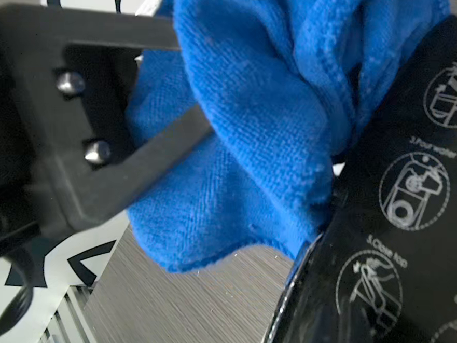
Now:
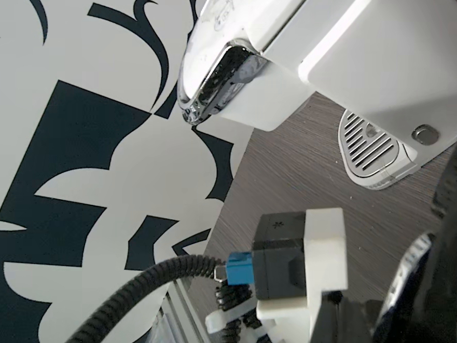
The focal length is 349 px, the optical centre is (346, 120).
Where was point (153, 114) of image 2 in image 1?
hidden
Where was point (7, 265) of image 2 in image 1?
out of view
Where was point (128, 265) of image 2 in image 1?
[7, 282]
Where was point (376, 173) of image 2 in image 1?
hidden
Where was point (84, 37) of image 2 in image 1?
out of view
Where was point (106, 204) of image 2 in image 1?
out of view
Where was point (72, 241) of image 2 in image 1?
out of view
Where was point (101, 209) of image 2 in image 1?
out of view
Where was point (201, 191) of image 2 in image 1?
hidden
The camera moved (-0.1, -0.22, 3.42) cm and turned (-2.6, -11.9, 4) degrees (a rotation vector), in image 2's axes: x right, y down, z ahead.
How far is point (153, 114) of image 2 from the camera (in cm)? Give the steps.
Match in image 1: hidden, so can't triangulate
Depth ≈ 60.8 cm
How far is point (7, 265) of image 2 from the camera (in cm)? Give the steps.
Match in image 1: out of view, so can't triangulate
Depth ≈ 52.4 cm
